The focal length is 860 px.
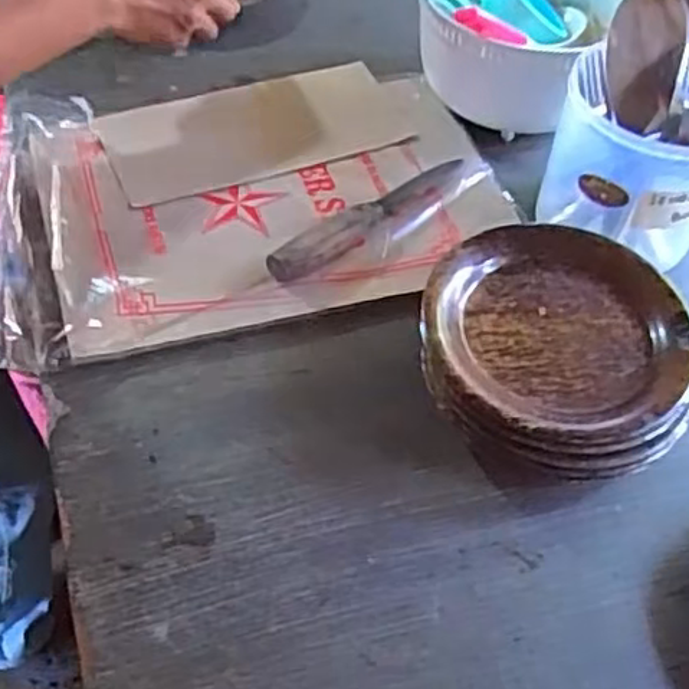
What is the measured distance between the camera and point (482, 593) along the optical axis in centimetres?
53.3

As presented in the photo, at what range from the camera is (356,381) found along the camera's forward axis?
62.8 cm

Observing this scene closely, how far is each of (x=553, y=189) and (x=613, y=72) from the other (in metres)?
0.11

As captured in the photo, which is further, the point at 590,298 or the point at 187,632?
the point at 590,298

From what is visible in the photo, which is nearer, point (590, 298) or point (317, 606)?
point (317, 606)

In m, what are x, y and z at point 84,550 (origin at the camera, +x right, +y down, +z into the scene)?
(-0.164, 0.129, 0.537)

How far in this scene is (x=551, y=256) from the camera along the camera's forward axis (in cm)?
64.0

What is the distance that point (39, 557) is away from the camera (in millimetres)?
1490

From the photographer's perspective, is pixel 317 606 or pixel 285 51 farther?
pixel 285 51

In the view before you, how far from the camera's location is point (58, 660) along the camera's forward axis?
54.26 inches

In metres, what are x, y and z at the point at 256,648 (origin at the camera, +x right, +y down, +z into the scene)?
(-0.052, 0.181, 0.505)

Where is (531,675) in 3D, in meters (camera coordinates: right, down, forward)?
(0.111, 0.197, 0.502)

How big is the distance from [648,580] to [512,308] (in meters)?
0.21

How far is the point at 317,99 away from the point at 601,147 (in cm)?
27.8

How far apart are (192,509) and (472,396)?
7.76 inches

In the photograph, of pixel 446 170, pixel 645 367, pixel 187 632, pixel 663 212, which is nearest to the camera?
pixel 187 632

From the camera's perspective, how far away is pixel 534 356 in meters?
0.59

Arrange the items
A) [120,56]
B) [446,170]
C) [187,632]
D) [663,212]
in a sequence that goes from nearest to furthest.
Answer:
[187,632] → [663,212] → [446,170] → [120,56]

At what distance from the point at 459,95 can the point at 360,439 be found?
1.210ft

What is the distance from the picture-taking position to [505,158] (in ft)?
2.60

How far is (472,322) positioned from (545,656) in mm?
228

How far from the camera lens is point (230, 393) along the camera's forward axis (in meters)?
0.62

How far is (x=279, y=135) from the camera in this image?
784 millimetres
